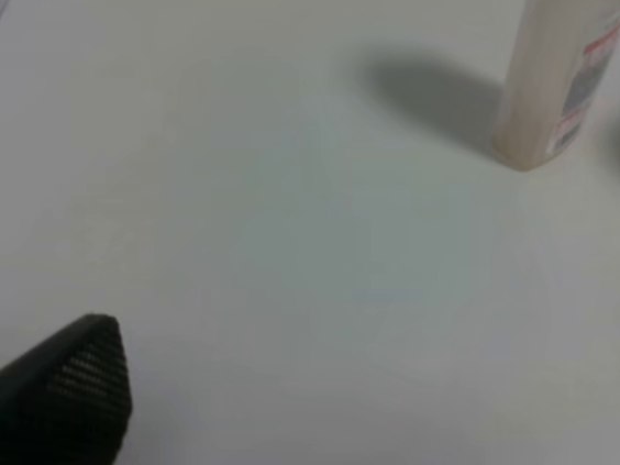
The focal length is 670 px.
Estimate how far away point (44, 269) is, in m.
0.365
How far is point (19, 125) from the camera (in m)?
0.434
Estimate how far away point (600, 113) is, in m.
0.447
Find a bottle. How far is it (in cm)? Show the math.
Pixel: (566, 59)
Edges: (519, 28), (607, 66)
Apparent size = √((607 − 519)² + (66 − 28)²) = 96 px
Actual size ≈ 5.3 cm
Distance = focal length × actual size ÷ apparent size = 670 × 5.3 ÷ 96 = 37.0 cm
